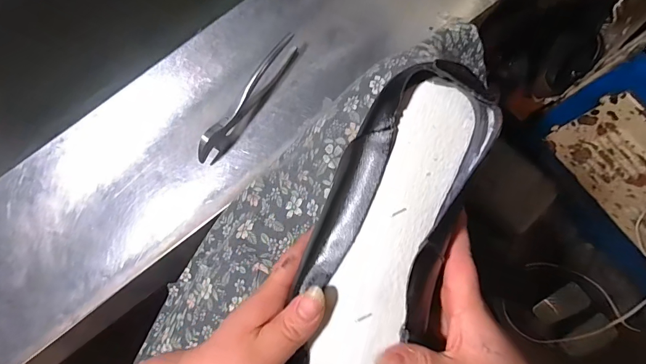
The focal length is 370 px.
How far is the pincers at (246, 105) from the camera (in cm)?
48.1
